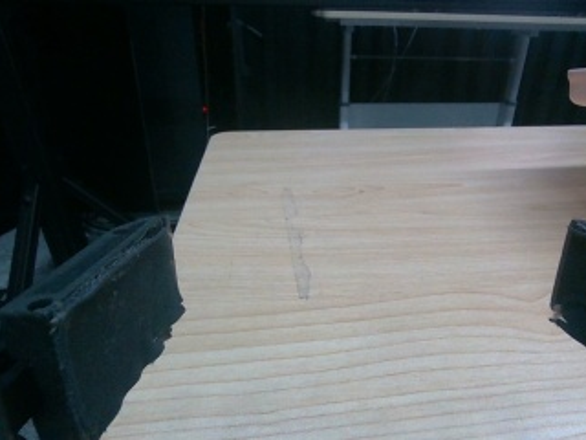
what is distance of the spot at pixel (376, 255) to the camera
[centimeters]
27.6
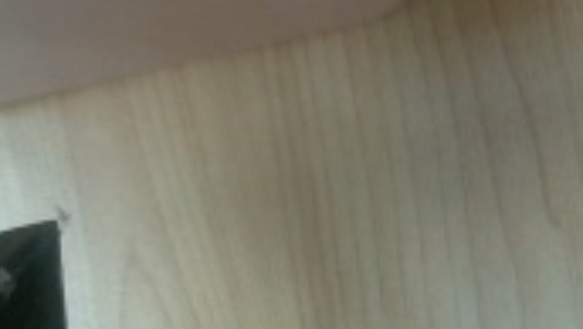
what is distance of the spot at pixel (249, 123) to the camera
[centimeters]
21.9
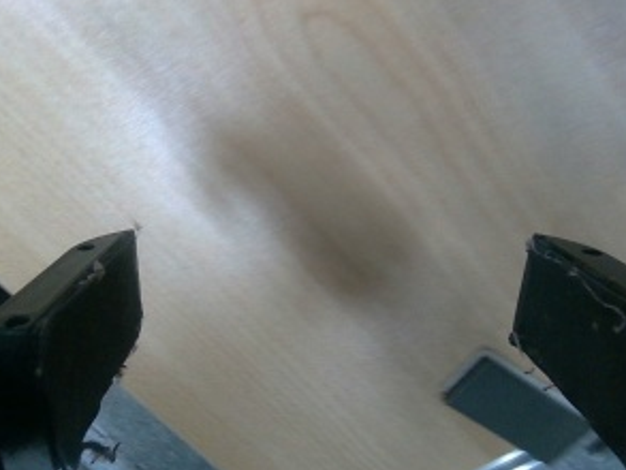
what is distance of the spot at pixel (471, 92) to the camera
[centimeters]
12.1
